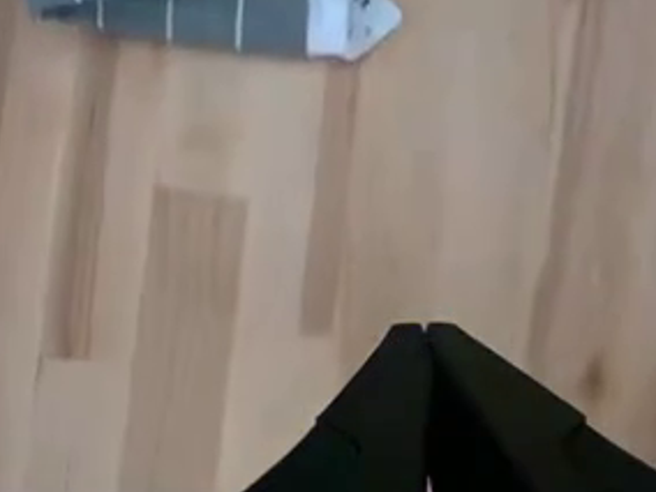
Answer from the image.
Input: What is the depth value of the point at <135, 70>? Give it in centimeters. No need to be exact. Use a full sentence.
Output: Along the camera's viewing axis, the point at <135, 70> is 34 cm out.
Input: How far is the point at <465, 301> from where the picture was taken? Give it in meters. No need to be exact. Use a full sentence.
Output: Along the camera's viewing axis, the point at <465, 301> is 0.34 m out.
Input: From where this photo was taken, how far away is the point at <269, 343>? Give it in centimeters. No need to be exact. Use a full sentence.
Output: Relative to the camera, the point at <269, 343> sits at a depth of 34 cm.
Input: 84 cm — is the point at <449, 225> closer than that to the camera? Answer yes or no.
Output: Yes
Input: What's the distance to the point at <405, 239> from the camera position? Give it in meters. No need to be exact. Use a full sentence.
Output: The range from the camera to the point at <405, 239> is 0.34 m.
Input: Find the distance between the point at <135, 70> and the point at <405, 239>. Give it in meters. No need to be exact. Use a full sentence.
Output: The vector from the point at <135, 70> to the point at <405, 239> has a length of 0.15 m.
